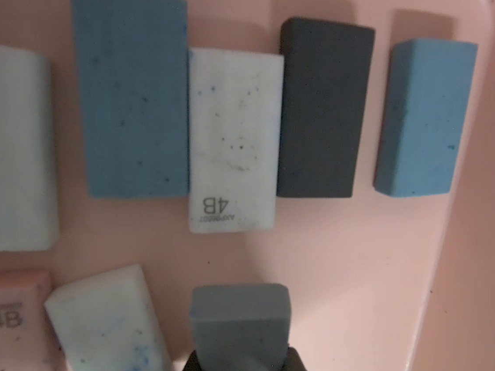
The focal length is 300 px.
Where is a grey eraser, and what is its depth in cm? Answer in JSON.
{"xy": [240, 317], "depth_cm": 7.4}
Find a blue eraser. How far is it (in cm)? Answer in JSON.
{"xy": [129, 25], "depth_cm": 6.2}
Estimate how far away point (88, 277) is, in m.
0.08
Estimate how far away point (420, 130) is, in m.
0.09
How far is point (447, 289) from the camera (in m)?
0.11
